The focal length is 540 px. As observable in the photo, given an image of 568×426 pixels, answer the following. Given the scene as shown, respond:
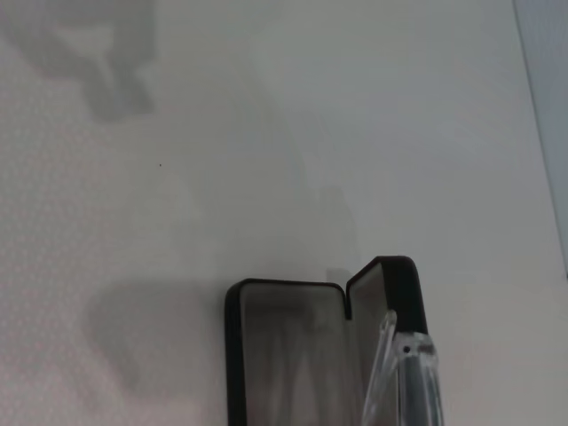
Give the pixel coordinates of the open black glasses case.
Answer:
[284,350]

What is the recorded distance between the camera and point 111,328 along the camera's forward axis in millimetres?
236

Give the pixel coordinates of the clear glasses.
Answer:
(405, 373)

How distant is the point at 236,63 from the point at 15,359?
0.644 ft

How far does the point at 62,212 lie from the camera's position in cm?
24.0

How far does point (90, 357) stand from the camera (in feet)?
0.749

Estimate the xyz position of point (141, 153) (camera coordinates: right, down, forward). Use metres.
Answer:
(-0.074, -0.030, 0.269)

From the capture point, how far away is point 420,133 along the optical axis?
38.5 centimetres

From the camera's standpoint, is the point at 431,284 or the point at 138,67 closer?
the point at 138,67

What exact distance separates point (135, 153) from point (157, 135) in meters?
0.017

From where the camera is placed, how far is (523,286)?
390 mm

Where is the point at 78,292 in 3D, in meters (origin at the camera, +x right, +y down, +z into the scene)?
(-0.091, 0.034, 0.234)

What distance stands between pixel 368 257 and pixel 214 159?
11.0cm

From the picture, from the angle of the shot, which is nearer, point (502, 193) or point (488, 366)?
point (488, 366)

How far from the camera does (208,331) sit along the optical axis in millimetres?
259

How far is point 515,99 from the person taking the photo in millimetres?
462

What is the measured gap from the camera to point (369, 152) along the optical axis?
0.352 metres

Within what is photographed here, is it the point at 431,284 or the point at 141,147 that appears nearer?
the point at 141,147

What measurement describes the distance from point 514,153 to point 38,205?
0.355m
